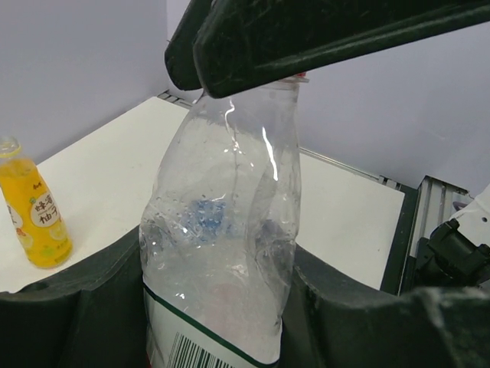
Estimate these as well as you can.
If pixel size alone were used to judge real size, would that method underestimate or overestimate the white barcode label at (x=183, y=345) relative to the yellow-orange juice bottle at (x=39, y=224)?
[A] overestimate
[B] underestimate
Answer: [A] overestimate
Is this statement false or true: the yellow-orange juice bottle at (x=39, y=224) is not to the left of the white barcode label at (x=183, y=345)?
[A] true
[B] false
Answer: [B] false
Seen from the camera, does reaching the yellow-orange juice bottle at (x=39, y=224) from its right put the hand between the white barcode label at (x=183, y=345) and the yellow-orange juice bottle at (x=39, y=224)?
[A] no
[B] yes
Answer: [B] yes
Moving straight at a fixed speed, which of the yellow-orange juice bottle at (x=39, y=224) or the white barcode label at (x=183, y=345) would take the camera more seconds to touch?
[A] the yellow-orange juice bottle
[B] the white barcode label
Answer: [A] the yellow-orange juice bottle
